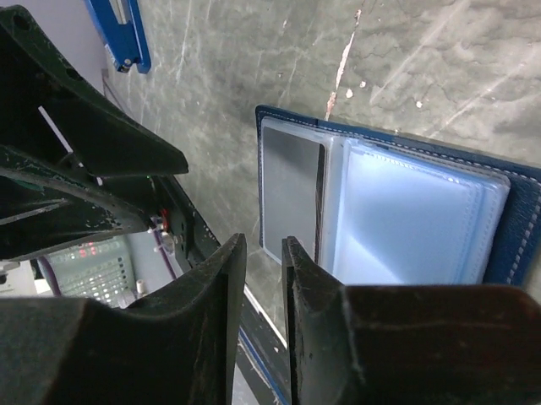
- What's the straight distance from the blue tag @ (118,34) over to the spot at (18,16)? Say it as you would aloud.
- twenty centimetres
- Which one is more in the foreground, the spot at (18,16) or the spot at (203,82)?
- the spot at (18,16)
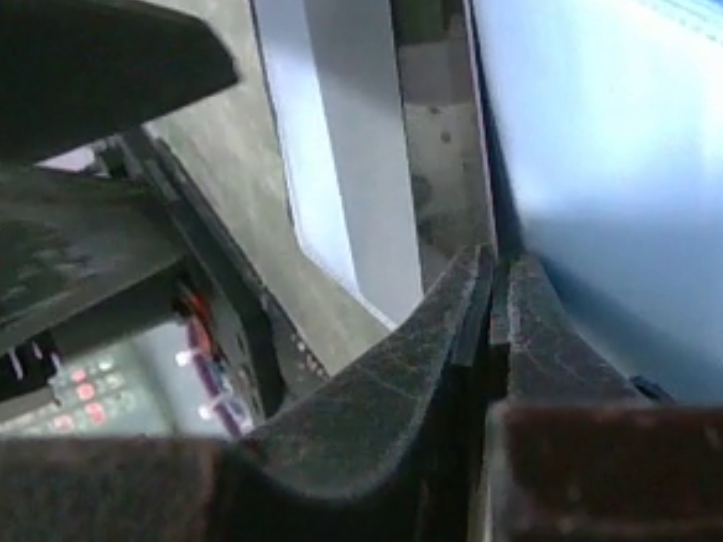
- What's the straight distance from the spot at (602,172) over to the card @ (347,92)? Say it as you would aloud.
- seven centimetres
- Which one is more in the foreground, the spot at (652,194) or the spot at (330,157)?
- the spot at (652,194)
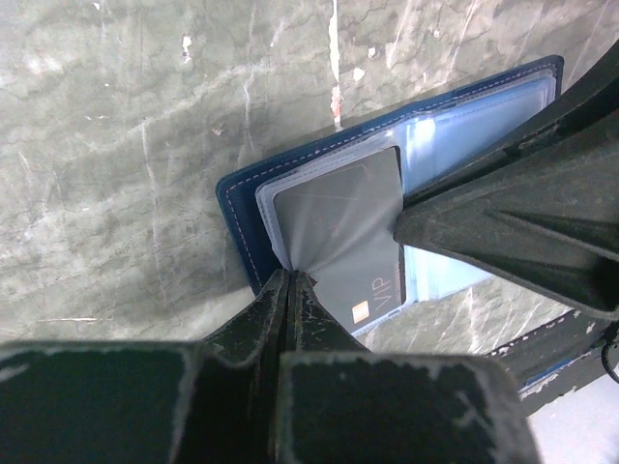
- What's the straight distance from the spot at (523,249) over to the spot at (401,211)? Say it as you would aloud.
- five centimetres
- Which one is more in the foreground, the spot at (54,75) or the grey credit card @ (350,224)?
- the spot at (54,75)
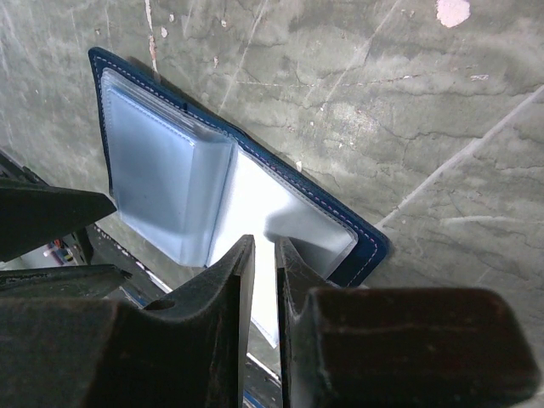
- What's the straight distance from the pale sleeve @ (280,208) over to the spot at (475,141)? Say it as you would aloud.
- eight centimetres
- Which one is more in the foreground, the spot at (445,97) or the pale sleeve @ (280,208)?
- the spot at (445,97)
